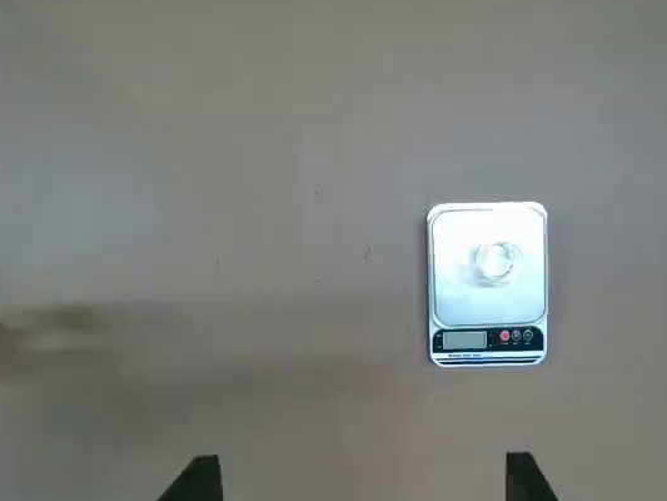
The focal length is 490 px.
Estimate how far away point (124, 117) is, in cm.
60.0
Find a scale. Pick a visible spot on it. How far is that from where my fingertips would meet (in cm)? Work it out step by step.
Where the fingertips would meet: pixel (367, 456), depth ~ 15.6 cm
Scale: pixel (488, 272), depth ~ 58.4 cm
Ahead = object depth - fingertip depth = 58.4 - 15.6 = 42.8 cm
Right of the fingertips ~ 12.2 cm
Down from the fingertips ~ -7.2 cm
Total distance = sqrt(ahead**2 + right**2 + down**2) = sqrt(42.8**2 + 12.2**2 + (-7.2)**2) = 45.1 cm
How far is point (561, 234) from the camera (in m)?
0.610
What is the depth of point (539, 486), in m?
0.123
